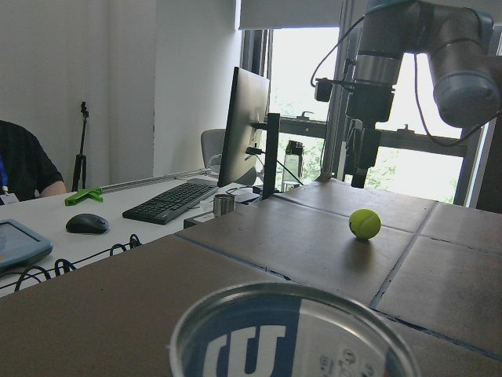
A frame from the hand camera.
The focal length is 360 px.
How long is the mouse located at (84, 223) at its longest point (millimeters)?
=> I'd guess 101 millimeters.
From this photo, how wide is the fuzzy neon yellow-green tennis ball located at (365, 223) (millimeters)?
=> 64 millimeters
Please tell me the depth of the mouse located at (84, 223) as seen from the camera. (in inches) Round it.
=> About 38 inches.
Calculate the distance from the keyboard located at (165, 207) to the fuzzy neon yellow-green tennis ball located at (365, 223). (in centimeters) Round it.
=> roughly 64 centimeters
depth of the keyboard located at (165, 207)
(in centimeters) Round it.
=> Somewhere near 115 centimeters.
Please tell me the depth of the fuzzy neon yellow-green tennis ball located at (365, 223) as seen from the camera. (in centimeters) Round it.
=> Roughly 77 centimeters.
